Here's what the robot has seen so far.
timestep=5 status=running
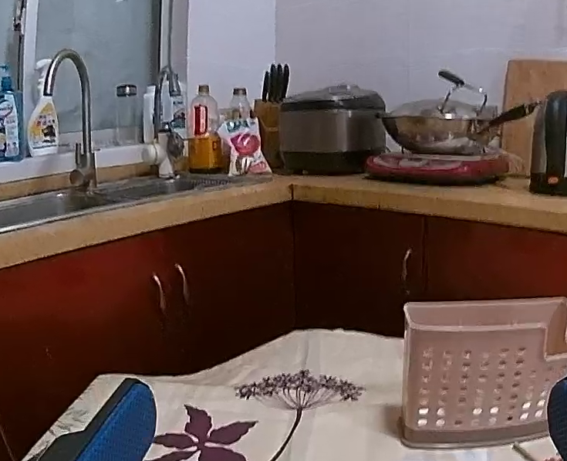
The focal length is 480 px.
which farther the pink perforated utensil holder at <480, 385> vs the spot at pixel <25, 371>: The spot at pixel <25, 371>.
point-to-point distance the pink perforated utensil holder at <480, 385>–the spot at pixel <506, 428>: 7.0 cm.
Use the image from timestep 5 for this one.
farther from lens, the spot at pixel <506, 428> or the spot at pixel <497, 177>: The spot at pixel <497, 177>.
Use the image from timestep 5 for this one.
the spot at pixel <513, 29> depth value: 122.7 cm.
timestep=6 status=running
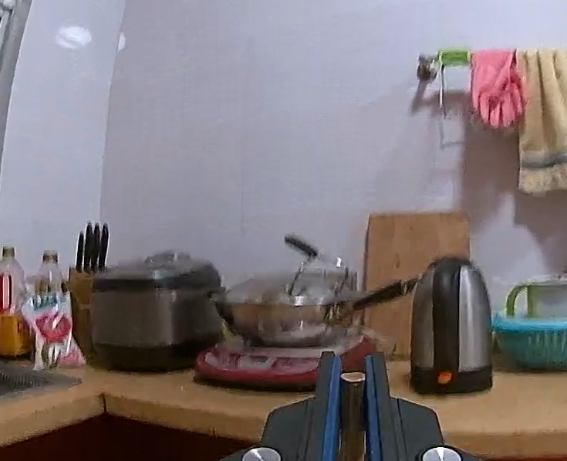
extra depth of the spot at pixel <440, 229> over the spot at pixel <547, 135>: 14.6 cm.
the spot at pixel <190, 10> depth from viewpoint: 152.5 cm.
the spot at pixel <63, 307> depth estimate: 106.0 cm.
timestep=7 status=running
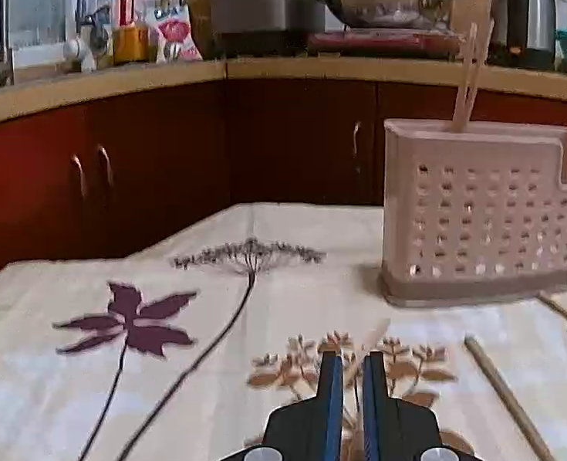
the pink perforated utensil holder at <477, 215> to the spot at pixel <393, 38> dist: 67.9 cm.
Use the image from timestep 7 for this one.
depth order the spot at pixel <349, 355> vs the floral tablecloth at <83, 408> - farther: The spot at pixel <349, 355>.
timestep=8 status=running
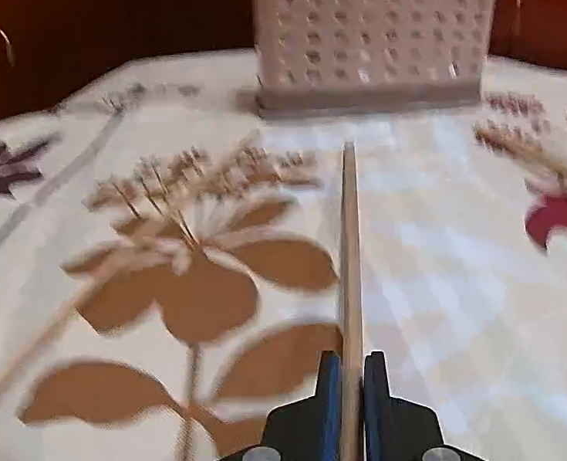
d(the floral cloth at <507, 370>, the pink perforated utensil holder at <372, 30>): 25.0 cm.
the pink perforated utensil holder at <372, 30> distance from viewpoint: 31.1 cm.
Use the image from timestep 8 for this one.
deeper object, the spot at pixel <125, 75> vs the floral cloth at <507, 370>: The spot at pixel <125, 75>.
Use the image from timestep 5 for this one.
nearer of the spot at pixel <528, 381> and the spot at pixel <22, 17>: The spot at pixel <528, 381>.
